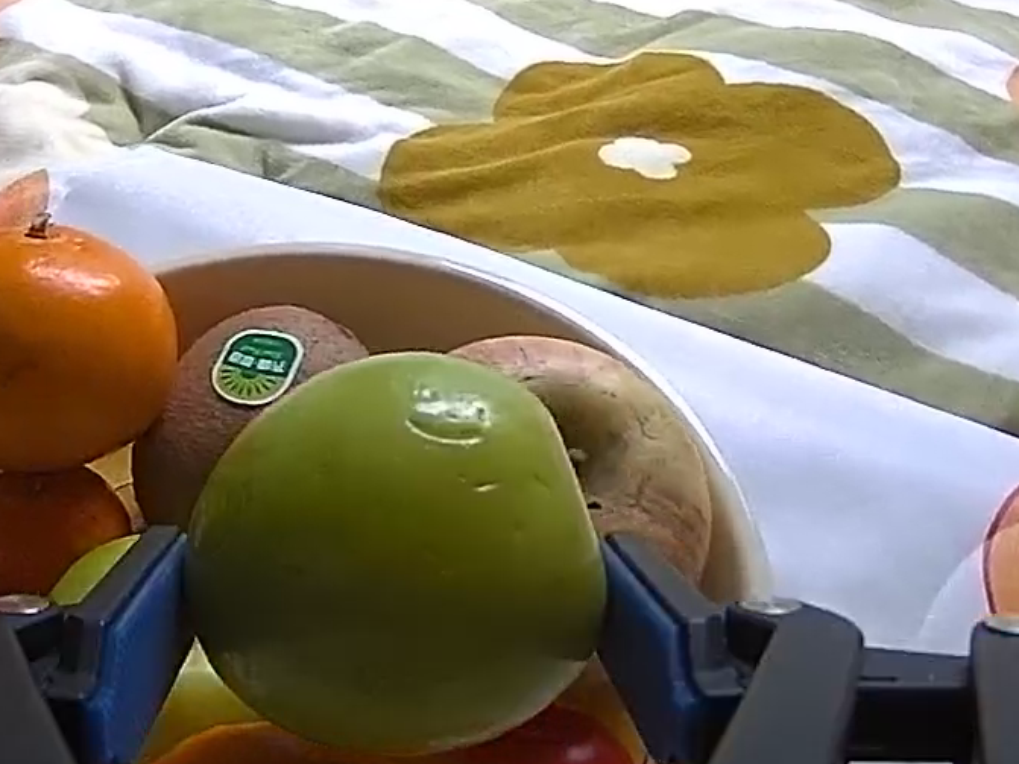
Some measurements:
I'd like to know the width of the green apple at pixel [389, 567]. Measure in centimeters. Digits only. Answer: 4.7
